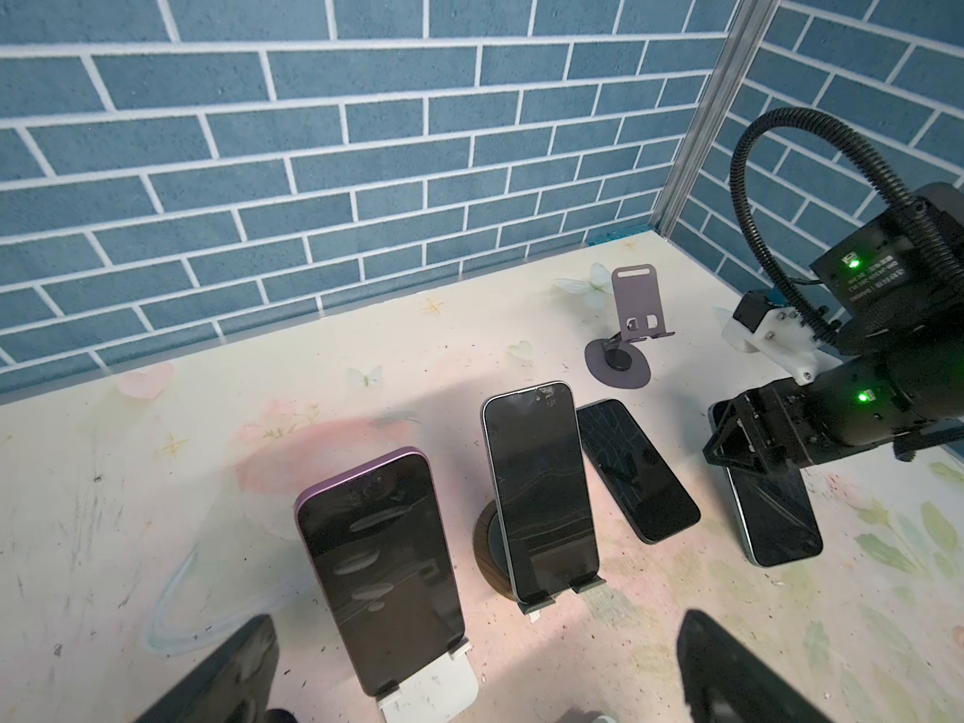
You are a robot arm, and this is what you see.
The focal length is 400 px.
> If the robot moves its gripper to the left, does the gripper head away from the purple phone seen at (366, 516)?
no
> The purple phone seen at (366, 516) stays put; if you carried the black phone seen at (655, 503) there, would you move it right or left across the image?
left
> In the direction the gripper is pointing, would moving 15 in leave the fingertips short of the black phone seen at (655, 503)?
no
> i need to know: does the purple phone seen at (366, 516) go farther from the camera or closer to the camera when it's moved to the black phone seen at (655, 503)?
farther
